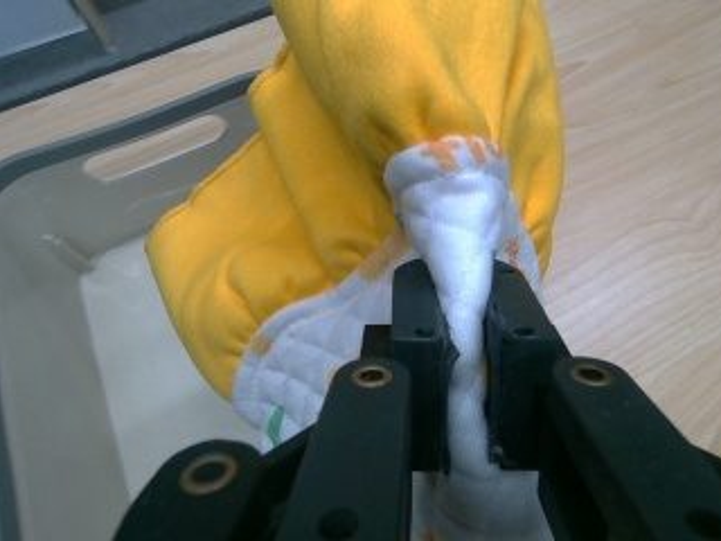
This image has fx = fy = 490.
Let me know the depth of the point at column 120, row 122. Use a full sentence. -> The range from the camera to the point at column 120, row 122 is 27.8cm.
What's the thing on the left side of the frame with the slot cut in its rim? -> a grey plastic bin
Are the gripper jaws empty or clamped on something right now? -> The jaws are clamped on a bunched-up piece of fabric.
The point at column 91, row 77 vs the point at column 472, row 309, which is nearer the lens? Use a full sentence. -> Between the point at column 472, row 309 and the point at column 91, row 77, the nearer to the camera turns out to be the point at column 472, row 309.
Report the depth value at the point at column 248, row 278. Use a full sentence. -> The point at column 248, row 278 lies at roughly 16.6cm from the camera.
Check which of the bin seen at column 28, row 260 and the point at column 548, row 445 is farther from the camera. Use a full sentence. -> Between the bin seen at column 28, row 260 and the point at column 548, row 445, the greater distance from the camera belongs to the bin seen at column 28, row 260.
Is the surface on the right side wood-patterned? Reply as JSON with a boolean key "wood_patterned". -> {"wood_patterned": true}
